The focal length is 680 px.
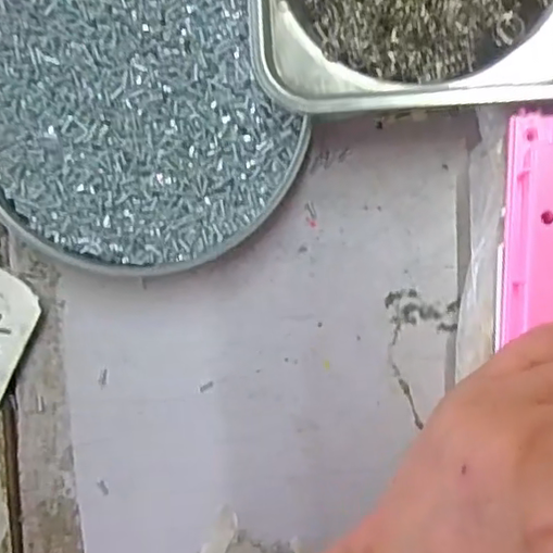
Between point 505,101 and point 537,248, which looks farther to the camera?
point 505,101

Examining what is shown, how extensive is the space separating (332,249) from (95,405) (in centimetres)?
12.3

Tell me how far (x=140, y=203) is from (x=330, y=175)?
0.076m

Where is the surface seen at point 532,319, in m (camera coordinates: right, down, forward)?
(0.082, 0.014, 0.205)

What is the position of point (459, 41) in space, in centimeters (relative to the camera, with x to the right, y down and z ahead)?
(6.4, -8.0, 23.4)

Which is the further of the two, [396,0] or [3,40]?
[3,40]

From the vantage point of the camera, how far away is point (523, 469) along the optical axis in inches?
6.26

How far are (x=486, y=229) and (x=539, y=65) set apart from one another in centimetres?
5.8

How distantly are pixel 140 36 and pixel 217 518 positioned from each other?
197mm

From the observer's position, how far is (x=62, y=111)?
0.293m

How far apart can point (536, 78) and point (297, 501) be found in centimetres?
19.0

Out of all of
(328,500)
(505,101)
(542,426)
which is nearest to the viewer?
(542,426)

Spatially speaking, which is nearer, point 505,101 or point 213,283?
point 505,101

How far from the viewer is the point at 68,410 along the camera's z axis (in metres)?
0.308

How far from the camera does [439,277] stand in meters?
0.272

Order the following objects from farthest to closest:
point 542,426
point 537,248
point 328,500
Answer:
point 328,500, point 537,248, point 542,426

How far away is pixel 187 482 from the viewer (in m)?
0.294

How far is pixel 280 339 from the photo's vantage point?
0.938 ft

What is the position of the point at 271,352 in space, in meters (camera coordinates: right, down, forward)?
(-0.001, 0.033, 0.287)

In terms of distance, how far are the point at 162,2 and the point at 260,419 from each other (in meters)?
0.168

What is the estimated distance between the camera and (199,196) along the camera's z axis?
0.283 metres

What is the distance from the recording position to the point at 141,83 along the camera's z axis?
0.938 ft

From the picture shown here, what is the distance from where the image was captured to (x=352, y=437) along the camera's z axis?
0.277 meters
